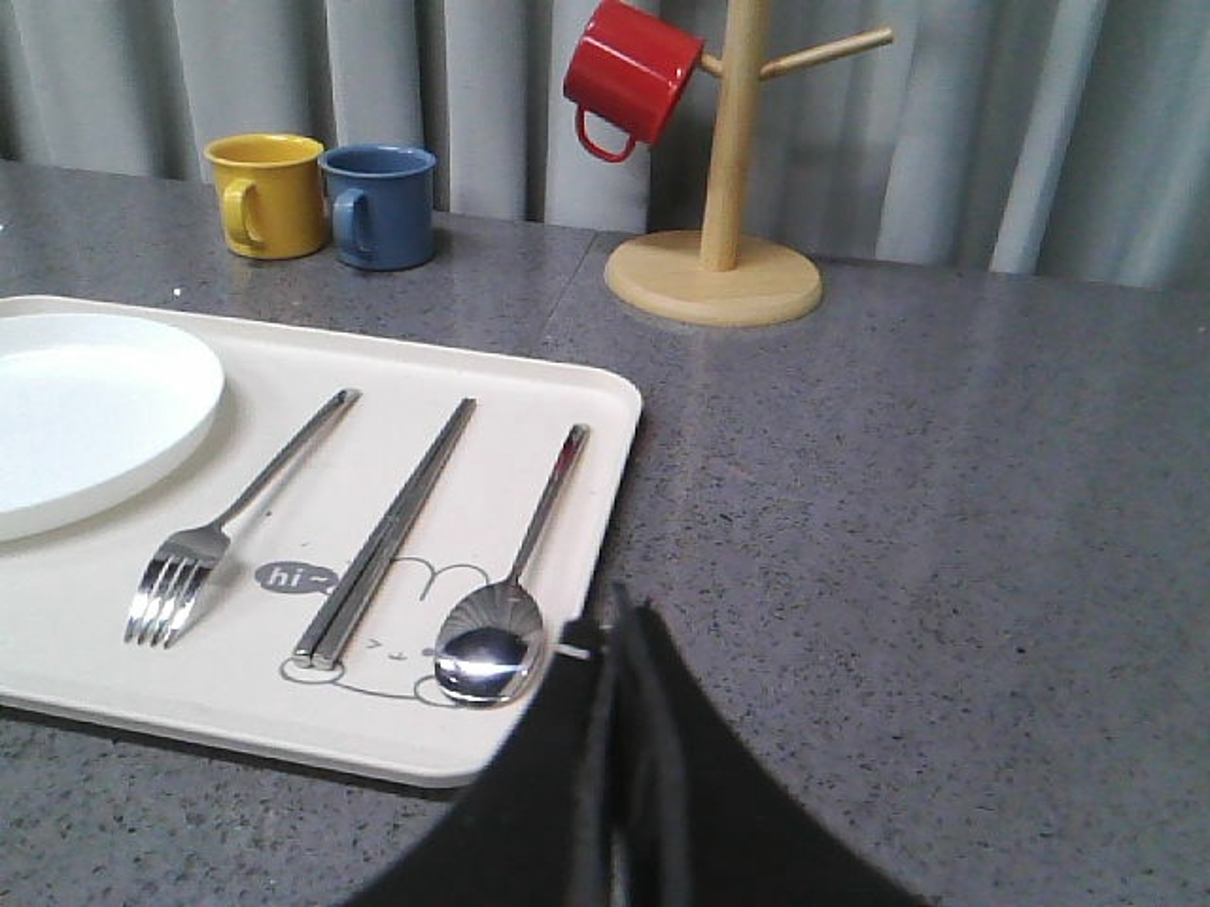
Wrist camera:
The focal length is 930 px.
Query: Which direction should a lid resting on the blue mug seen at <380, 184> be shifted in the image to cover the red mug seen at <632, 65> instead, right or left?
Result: right
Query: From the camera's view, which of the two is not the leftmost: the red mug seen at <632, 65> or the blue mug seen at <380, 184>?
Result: the red mug
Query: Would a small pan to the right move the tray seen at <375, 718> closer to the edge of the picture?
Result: yes
